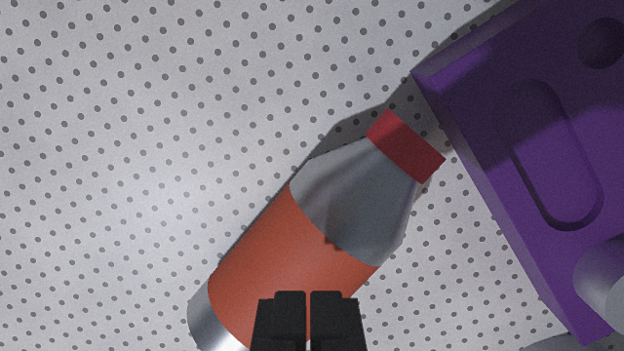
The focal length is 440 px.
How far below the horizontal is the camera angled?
73 degrees

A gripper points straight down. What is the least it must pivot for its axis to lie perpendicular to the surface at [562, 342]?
90 degrees

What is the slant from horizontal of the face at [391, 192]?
29 degrees

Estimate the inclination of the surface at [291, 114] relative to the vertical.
90 degrees

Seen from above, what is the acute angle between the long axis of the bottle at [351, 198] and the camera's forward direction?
39 degrees

